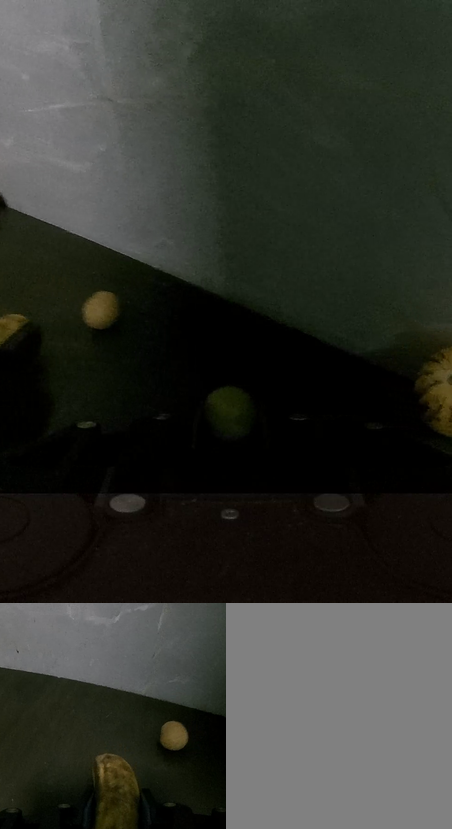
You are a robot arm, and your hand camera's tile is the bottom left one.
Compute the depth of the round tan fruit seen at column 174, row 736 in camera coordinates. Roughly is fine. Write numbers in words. Two hundred nine millimetres.
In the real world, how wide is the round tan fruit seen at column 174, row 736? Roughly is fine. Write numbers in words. Twenty-seven millimetres.
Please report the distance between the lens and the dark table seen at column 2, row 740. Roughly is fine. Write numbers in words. Two hundred thirteen millimetres.
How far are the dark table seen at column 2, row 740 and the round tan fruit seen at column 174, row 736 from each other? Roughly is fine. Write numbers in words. One hundred sixty-four millimetres.
